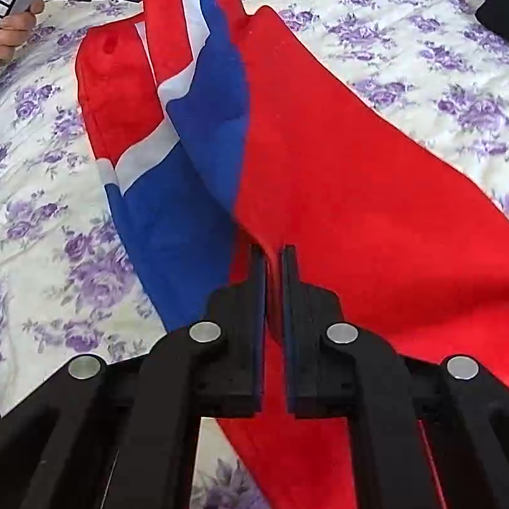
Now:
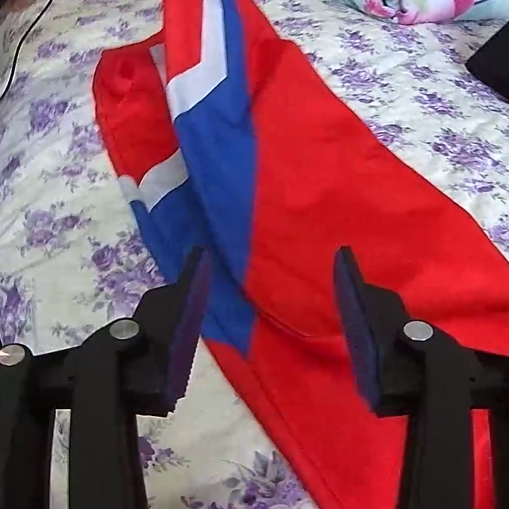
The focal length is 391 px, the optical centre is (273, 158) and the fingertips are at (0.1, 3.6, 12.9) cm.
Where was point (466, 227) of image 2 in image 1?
[471, 199]
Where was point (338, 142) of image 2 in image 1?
[325, 112]
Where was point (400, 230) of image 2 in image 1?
[395, 203]
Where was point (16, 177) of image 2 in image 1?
[1, 168]
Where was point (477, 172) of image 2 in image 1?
[488, 133]
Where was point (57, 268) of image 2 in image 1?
[31, 261]
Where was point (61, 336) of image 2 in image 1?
[31, 332]
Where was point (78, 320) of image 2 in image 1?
[47, 316]
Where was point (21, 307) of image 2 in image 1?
out of view
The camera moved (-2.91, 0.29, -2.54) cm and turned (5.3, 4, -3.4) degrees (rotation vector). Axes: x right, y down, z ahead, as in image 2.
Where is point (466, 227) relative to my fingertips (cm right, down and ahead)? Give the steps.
In image 1: (471, 199)
Lens distortion: too large to triangulate
Depth: about 22.0 cm
Right of the camera: about 12.0 cm
Down from the camera: about 4.3 cm
Offset = (right, down, depth) - fingertips = (12.0, 4.3, 22.0) - (0.1, 3.6, 12.9) = (11.9, 0.7, 9.1) cm
Would the fingertips close on that exact spot? no
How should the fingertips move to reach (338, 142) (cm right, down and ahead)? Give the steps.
In image 1: (325, 112)
Lens distortion: small
Without the rotation = (325, 112) rotated by (-5.3, -4, 3.4) degrees = (299, 151)
Parallax in x = 299 - 338 = -39 px
Pixels from centre = 299 - 273 = 26 px
Depth = (focal length * move right - pixels from centre * move ahead) / parallax = (391 * (-2.91) - 26 * (-2.54)) / (-39) = (-1137.81 - (-66.04)) / (-39) = -1071.77 / (-39) = 27.5 cm
Right of the camera = (x - centre x) * depth / focal length = (338 - 273) * 27.5 / 391 = 4.6 cm
Down from the camera = (y - centre y) * depth / focal length = (142 - 158) * 27.5 / 391 = -1.1 cm
Offset = (right, down, depth) - fingertips = (4.6, -1.1, 27.5) - (0.1, 3.6, 12.9) = (4.5, -4.7, 14.6) cm
Would the fingertips close on that exact spot? no
